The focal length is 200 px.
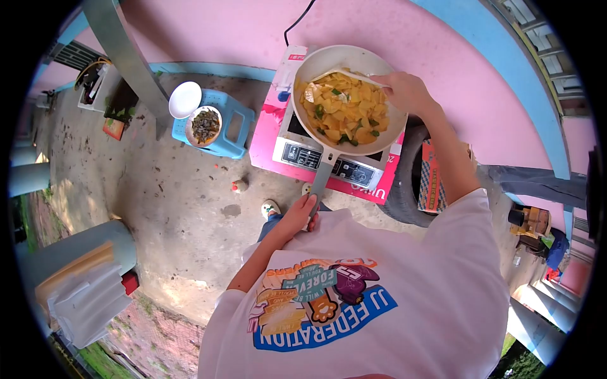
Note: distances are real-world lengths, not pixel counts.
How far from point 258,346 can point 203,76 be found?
1.75m

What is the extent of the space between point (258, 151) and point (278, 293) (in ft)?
1.69

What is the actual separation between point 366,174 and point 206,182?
1207 millimetres

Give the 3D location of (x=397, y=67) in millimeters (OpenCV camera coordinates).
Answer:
(417, -575, 668)

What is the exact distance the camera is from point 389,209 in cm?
122.6

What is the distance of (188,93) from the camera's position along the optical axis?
0.75 metres

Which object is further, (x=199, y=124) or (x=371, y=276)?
(x=199, y=124)

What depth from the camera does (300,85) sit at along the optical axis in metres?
0.48

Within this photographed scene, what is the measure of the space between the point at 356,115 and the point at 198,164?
127.7cm

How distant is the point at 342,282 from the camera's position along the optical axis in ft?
0.80

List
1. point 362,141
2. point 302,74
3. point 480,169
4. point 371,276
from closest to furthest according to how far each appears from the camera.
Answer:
point 371,276 < point 302,74 < point 362,141 < point 480,169

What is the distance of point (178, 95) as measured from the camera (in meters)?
0.75

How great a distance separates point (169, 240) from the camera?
1450 millimetres

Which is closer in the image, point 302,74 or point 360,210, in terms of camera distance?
point 302,74

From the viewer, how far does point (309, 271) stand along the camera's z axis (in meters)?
0.30

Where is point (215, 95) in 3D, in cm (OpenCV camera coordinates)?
(-44.8, -49.6, 79.7)

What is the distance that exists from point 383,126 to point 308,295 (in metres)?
0.50

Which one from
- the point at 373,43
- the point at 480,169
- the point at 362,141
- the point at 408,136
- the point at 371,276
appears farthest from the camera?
the point at 480,169

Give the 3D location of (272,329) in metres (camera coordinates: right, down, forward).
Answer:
(-0.041, 0.168, 0.198)

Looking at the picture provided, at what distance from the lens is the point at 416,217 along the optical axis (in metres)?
1.00

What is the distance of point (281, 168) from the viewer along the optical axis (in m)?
0.68

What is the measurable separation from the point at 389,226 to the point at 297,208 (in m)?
1.27

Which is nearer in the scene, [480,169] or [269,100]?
[269,100]
